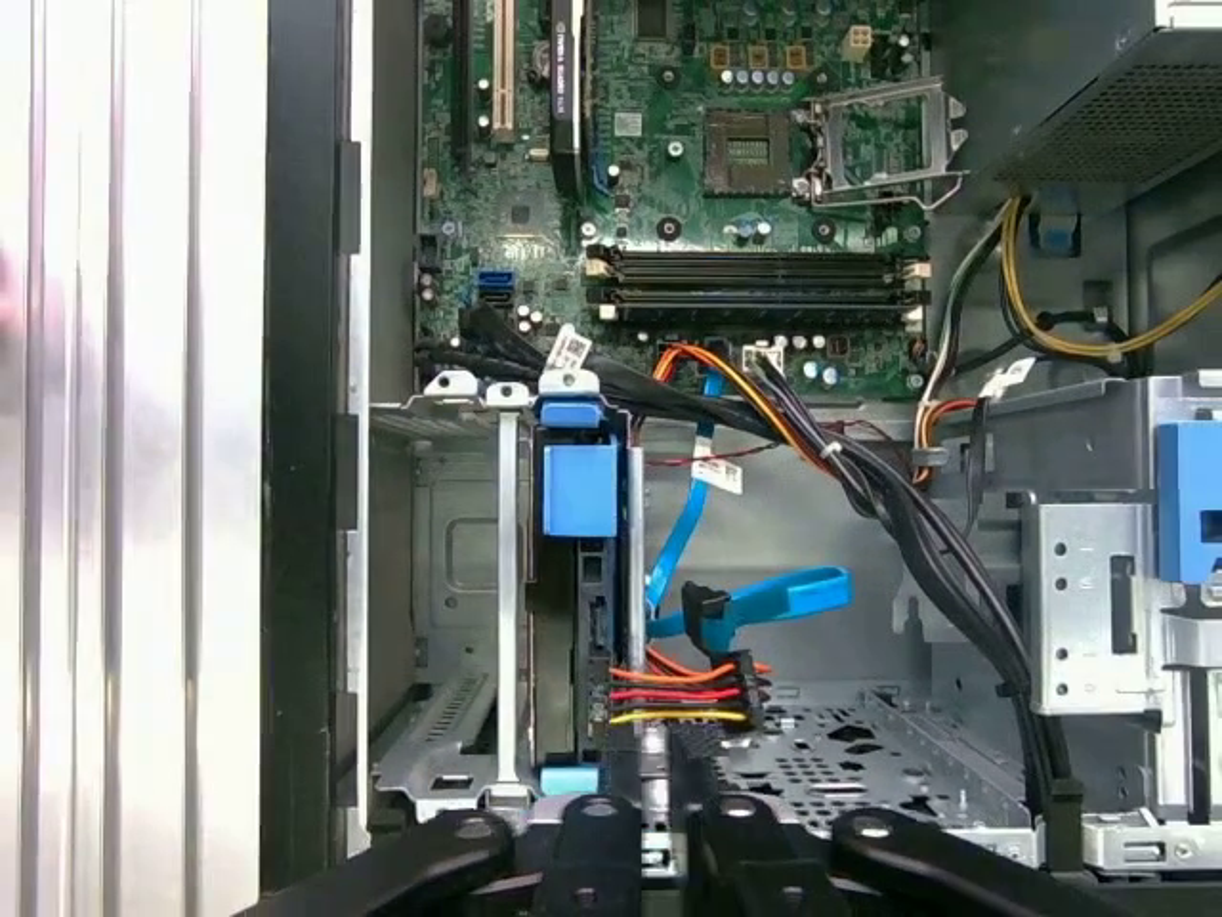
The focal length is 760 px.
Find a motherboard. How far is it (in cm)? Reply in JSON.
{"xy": [625, 182], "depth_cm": 36.4}
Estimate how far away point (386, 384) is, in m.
0.295
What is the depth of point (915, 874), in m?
0.099
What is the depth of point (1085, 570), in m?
0.216
